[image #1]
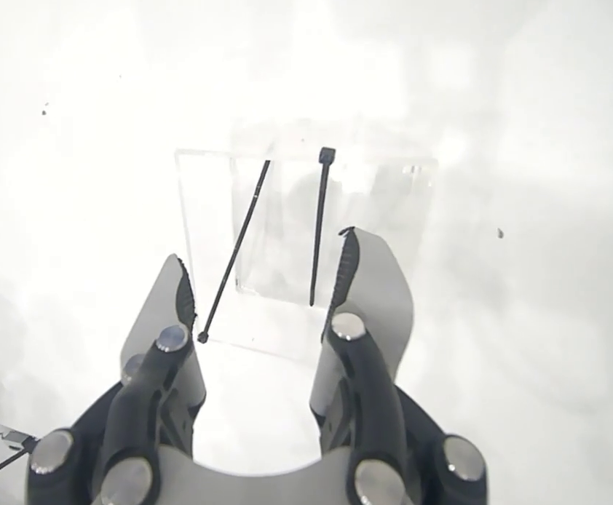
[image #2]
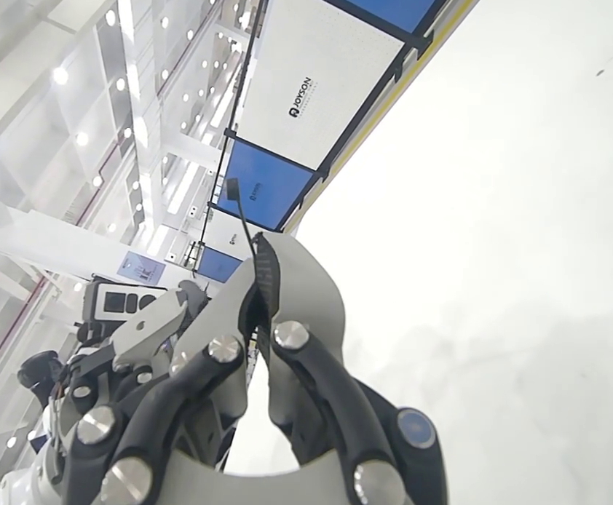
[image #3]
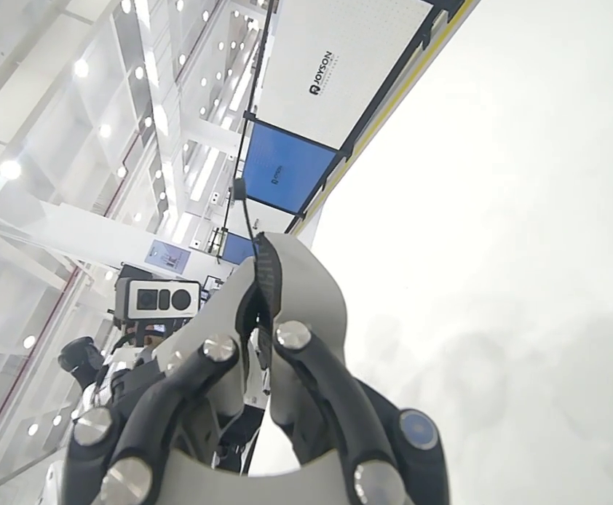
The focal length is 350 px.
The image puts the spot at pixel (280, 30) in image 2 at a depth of 2277 millimetres.
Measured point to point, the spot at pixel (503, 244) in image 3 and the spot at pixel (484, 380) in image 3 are 82 millimetres apart.
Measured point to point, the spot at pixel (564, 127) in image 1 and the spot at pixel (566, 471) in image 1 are 179 millimetres apart.
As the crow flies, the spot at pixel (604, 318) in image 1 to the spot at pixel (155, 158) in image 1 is 221 millimetres.
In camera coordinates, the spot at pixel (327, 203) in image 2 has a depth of 604 millimetres.
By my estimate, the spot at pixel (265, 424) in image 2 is 447 millimetres from the camera.
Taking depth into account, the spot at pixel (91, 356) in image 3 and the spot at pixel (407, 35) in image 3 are 2710 millimetres apart.
